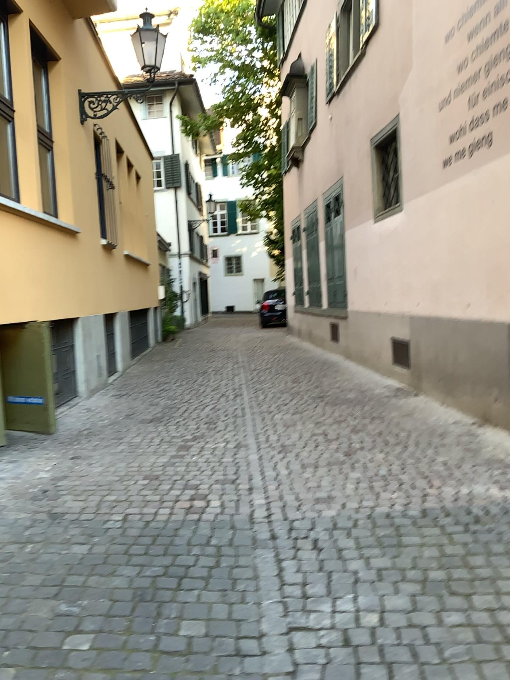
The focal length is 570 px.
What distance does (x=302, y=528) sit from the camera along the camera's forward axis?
3.13 m

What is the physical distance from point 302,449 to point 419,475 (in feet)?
3.36

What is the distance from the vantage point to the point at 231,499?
3.58 m

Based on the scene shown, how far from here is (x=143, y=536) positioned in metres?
3.04

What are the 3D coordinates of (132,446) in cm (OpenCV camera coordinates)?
(-100, 94, 472)

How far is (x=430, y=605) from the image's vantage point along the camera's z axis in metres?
2.32

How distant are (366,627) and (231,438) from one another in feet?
9.14

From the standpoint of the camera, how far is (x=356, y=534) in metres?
3.04

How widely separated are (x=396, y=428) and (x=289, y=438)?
36.2 inches

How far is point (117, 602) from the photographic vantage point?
238 cm

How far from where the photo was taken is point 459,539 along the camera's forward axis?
9.40 feet

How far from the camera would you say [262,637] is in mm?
2176

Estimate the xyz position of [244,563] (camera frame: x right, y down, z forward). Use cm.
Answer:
(-5, 112, 276)

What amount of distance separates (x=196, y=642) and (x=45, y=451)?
2822 mm

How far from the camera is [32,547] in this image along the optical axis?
290 centimetres

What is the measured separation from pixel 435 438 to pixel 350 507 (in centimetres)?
144

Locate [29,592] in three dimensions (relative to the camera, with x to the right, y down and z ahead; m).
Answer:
(-0.97, 1.12, 2.46)
